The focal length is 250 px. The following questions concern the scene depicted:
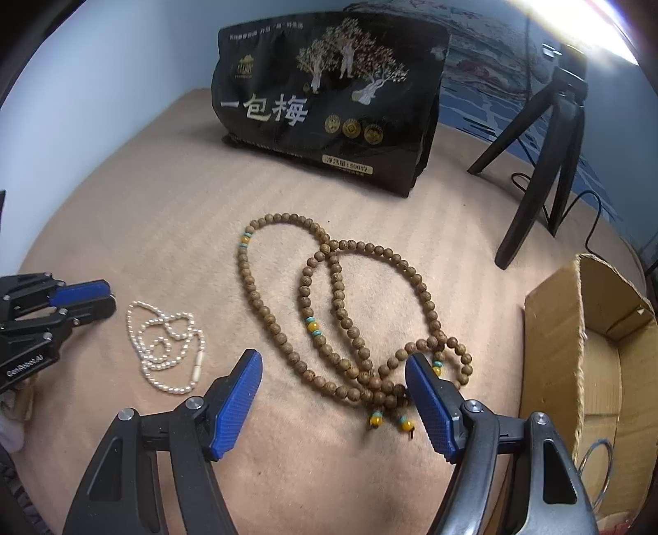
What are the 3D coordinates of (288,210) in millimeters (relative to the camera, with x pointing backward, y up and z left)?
(-193, 60, 34)

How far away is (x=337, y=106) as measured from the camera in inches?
6.71

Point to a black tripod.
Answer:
(547, 165)

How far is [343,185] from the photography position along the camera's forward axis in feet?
0.686

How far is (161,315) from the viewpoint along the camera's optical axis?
145 millimetres

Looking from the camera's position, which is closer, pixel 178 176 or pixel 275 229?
pixel 275 229

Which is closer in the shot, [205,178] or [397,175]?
[397,175]

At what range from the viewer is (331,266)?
16.5cm

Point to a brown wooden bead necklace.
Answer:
(329, 305)

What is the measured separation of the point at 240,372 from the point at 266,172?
194 mm

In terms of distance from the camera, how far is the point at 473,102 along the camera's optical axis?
452 millimetres

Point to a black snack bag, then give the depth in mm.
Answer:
(329, 103), 172 mm

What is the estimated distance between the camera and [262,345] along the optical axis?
13.8 cm

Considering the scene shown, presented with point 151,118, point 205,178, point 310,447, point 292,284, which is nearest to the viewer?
point 310,447

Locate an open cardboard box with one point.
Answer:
(576, 350)

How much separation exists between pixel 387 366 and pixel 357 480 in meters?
0.066

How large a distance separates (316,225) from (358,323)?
0.254ft

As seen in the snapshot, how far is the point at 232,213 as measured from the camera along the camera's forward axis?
7.56 inches

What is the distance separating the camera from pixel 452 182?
221mm

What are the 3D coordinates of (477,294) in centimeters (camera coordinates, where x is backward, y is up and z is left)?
(-15.8, -0.6, -10.3)

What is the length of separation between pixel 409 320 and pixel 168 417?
13.4 centimetres
